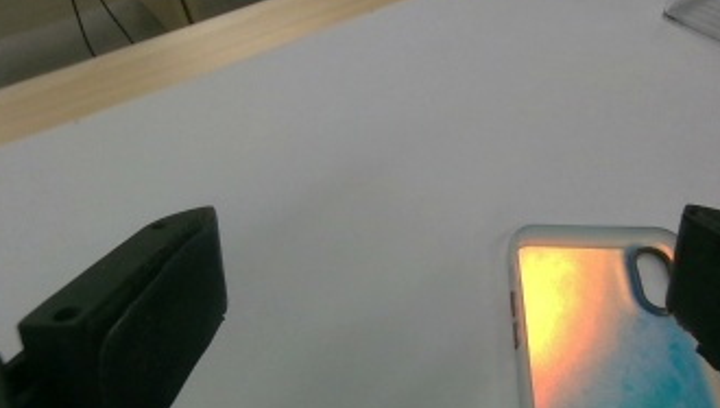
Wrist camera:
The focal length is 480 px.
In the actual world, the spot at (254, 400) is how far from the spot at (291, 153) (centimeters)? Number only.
12.4
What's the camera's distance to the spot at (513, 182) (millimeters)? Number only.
230
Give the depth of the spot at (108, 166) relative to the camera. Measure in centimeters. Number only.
25.5
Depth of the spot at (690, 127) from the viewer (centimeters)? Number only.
24.4
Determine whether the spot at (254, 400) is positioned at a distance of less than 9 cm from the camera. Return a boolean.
false
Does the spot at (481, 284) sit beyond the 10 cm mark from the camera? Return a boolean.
true
